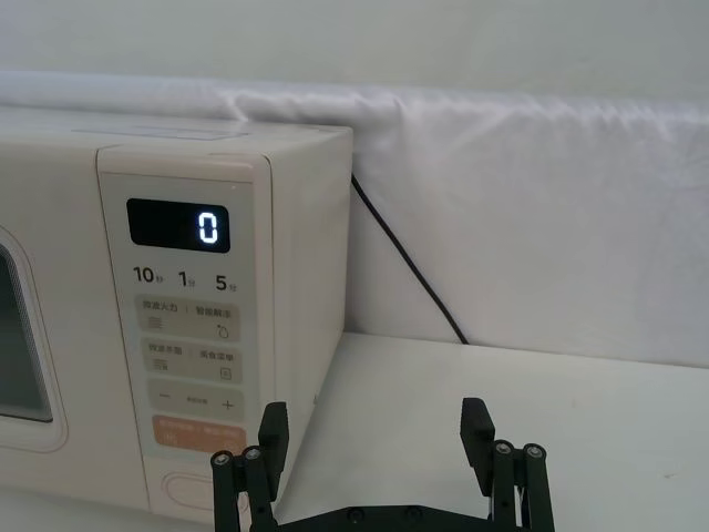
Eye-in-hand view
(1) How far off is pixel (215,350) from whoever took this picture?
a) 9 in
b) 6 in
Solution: a)
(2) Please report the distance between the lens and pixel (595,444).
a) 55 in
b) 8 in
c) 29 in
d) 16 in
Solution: d)
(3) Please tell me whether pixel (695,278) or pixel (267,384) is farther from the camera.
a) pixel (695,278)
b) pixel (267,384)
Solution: a)
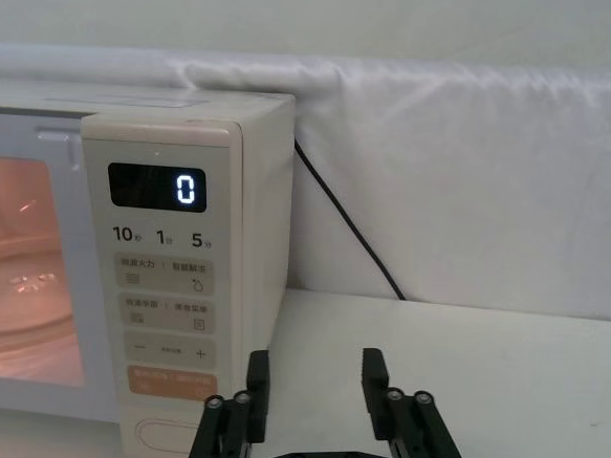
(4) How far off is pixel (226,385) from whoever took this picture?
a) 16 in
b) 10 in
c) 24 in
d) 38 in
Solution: b)
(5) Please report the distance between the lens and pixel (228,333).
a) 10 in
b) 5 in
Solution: a)
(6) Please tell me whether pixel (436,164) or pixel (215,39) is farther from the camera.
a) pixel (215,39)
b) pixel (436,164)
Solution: a)
